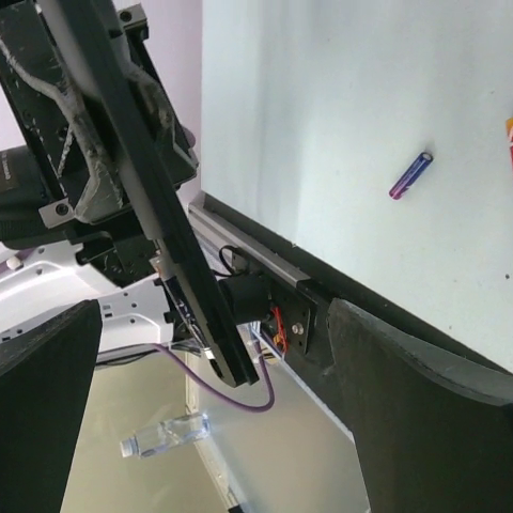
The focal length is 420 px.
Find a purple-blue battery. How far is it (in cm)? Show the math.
Position in the image: (424, 159)
Endpoints: (392, 198), (429, 153)
Apparent span = √((429 − 392)² + (198 − 153)²) = 58 px
Physical span ≈ 4.3 cm
Depth = focal length × physical span ÷ apparent span = 420 × 4.3 ÷ 58 = 31.1 cm
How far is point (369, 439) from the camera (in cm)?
11.0
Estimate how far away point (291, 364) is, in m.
0.526
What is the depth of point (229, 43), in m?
0.581
